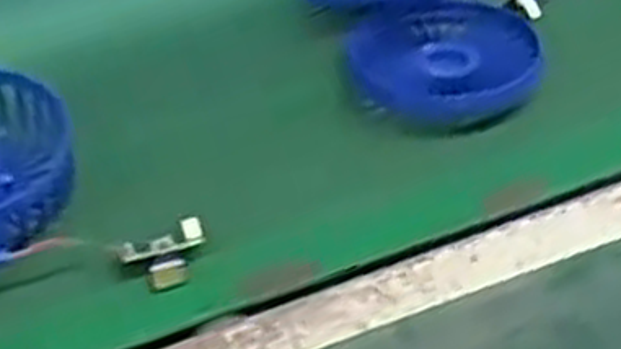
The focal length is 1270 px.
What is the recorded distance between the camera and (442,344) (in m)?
0.447

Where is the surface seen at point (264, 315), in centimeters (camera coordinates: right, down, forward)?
(-1.7, 5.2, 47.4)

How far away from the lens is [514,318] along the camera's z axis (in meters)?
0.453

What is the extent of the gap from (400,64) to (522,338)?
0.554ft

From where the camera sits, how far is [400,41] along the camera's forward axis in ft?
1.922

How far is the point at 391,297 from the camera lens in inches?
18.80

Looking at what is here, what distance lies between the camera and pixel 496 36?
0.581 meters

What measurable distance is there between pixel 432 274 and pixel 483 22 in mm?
151

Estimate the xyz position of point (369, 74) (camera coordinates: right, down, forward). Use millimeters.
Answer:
(26, -44, 562)

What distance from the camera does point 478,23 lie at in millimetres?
588

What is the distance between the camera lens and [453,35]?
0.585 m

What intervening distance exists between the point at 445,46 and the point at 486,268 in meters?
0.133

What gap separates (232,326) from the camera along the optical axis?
471mm

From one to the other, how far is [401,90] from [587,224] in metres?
0.107

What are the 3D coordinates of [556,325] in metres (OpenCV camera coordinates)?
(0.089, 0.054, 0.453)

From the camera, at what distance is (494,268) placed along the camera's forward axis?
0.488 meters
